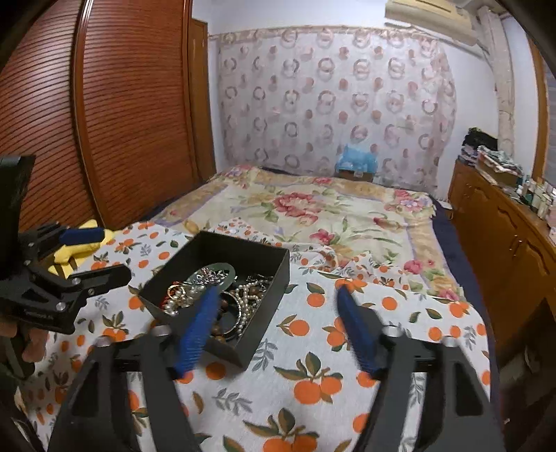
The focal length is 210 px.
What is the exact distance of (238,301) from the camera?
22.6 cm

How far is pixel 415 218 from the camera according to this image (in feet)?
3.12

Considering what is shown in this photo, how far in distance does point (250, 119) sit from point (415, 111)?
159.0 centimetres

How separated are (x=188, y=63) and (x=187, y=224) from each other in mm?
1013

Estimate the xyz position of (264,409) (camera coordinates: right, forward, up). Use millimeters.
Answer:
(-12, 145, -157)

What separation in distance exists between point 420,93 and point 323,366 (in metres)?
2.08

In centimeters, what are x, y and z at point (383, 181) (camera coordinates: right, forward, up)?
(100.2, 179.2, 50.0)

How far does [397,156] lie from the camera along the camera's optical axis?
1632mm

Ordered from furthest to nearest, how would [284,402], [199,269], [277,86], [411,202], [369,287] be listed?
[277,86], [411,202], [199,269], [369,287], [284,402]

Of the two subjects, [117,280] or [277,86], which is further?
[277,86]

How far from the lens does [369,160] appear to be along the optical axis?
67.49 inches

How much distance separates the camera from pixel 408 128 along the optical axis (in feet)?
4.78

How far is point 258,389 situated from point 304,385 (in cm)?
4.4

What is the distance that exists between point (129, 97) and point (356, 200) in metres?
1.30

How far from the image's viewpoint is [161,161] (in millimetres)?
1006

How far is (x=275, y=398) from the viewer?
15.4 cm

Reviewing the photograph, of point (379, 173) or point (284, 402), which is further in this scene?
point (379, 173)

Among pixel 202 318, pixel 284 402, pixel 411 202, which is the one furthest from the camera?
pixel 411 202

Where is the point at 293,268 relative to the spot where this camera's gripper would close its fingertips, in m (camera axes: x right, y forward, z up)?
(0.021, 0.161, -0.010)

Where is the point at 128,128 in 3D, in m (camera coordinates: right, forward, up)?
(-0.701, 0.733, 0.499)

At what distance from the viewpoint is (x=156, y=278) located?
0.21 metres

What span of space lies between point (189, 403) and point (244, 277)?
0.17 meters

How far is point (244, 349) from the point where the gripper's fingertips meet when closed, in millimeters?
77

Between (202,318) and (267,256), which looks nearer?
(202,318)

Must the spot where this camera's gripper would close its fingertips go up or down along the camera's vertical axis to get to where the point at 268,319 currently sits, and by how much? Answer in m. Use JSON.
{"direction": "down", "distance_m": 0.053}

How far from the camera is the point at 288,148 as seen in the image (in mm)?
1986

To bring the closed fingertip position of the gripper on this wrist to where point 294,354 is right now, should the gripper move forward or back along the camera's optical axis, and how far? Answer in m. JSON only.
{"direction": "forward", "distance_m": 0.063}
